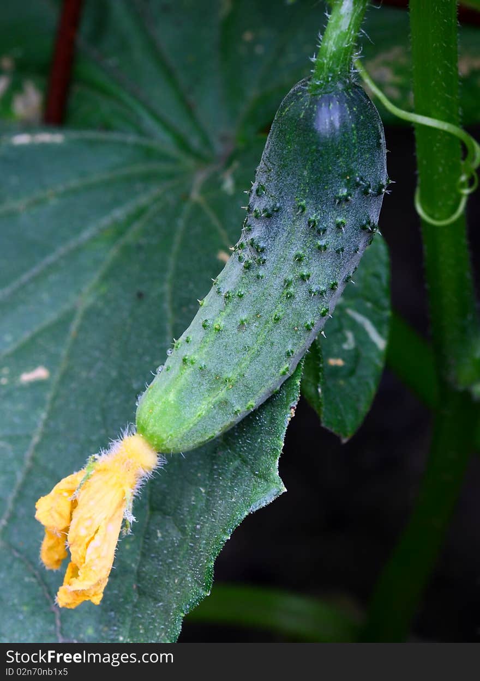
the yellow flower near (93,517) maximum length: 4 cm
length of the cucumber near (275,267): 9 cm
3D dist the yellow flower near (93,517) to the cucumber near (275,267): 7 cm
